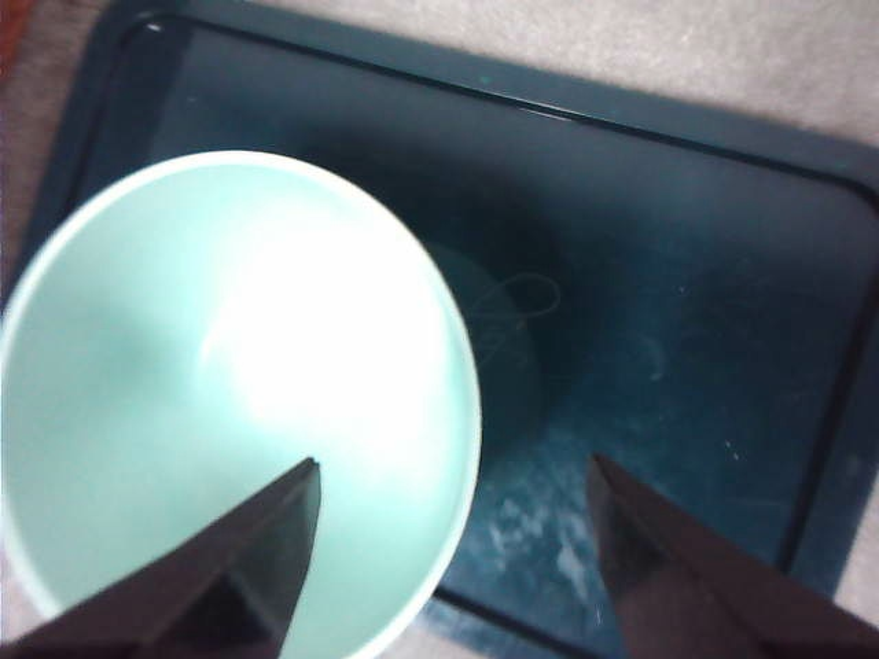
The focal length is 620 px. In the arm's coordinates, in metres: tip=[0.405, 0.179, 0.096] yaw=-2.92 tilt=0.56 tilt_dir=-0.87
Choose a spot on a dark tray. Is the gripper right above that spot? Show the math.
Dark tray: at (687, 343)
Spot straight below the gripper: (464, 472)
Error right in the image ≈ 0.050 m
Error up in the image ≈ 0.032 m
Image right, in the arm's axes = (cos(yaw), sin(yaw)) = (cos(-2.92), sin(-2.92)) = (-0.976, -0.220)
Image up, in the arm's axes = (-sin(yaw), cos(yaw)) = (0.220, -0.976)
Move = error right × image right + error up × image up = 0.050 × (-0.976, -0.220) + 0.032 × (0.220, -0.976) = (-0.042, -0.042) m
Target = tip + move = (0.405, 0.179) + (-0.042, -0.042) = (0.363, 0.137) m
Distance to move = √((-0.042)² + (-0.042)²) = 0.059 m
Lined up (within 0.02 m)? 0.059 ≥ 0.02, so no
